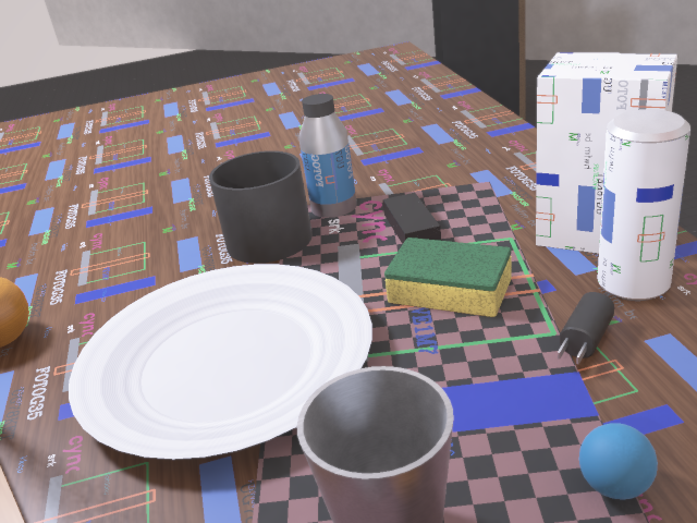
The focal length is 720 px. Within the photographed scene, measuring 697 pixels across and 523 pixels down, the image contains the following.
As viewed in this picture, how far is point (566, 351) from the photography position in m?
0.495

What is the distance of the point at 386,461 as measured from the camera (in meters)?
0.397

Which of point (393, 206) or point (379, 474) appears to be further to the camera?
point (393, 206)

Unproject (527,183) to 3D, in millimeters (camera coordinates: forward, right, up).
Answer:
(728, 182, 79)

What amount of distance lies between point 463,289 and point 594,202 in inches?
5.37

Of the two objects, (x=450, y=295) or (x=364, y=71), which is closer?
(x=450, y=295)

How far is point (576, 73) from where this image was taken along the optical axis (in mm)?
542

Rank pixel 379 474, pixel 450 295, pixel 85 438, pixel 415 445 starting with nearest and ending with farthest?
pixel 379 474 → pixel 415 445 → pixel 85 438 → pixel 450 295

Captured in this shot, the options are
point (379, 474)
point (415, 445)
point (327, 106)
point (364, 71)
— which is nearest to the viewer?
point (379, 474)

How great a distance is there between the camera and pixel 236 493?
43.0 centimetres

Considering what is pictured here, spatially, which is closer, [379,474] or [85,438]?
[379,474]

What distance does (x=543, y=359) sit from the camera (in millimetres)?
497

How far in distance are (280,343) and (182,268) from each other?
0.565 ft

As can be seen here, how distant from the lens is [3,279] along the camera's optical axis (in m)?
0.589

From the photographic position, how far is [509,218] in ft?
2.205

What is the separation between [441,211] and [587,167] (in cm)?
16.7

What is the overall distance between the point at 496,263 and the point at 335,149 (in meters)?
0.211

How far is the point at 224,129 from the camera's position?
0.983 meters

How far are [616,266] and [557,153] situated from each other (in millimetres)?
104

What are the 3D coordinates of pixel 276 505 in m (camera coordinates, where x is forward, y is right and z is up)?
(0.418, -0.042, -0.142)

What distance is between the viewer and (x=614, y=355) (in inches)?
19.34

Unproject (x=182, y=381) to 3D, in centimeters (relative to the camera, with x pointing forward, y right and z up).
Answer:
(52.0, -12.0, -8.7)

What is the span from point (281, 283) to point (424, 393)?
256 mm
